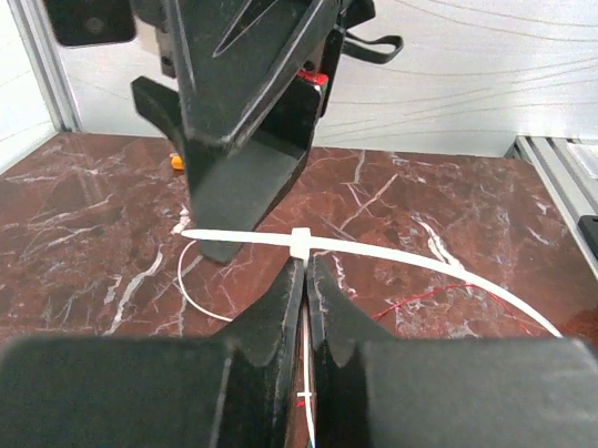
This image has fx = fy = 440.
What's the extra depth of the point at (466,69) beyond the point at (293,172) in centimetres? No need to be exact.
About 37 centimetres
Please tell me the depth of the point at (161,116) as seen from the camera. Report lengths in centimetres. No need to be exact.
About 22 centimetres
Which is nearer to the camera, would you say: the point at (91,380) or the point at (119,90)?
The point at (91,380)
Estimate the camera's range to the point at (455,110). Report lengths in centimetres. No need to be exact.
About 62 centimetres
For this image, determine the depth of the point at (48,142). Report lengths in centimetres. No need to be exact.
About 64 centimetres
